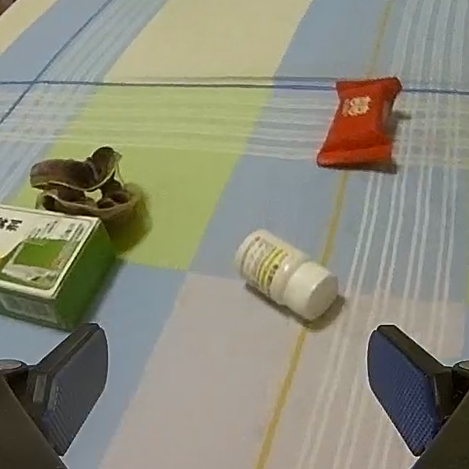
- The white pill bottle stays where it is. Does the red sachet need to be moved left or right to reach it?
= left
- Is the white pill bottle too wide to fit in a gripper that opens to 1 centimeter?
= yep
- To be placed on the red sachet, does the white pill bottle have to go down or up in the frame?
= up
